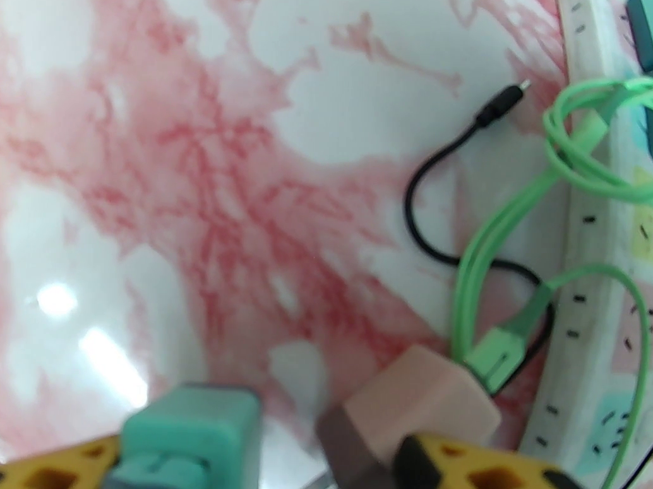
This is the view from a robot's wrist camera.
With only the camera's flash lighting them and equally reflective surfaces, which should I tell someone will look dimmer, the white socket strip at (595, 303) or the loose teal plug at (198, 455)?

the white socket strip

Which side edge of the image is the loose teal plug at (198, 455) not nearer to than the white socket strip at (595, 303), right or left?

right

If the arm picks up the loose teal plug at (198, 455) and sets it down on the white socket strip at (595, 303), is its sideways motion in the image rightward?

yes

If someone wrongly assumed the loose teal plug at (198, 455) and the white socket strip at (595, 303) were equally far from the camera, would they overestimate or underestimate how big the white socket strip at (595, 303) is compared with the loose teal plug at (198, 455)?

underestimate

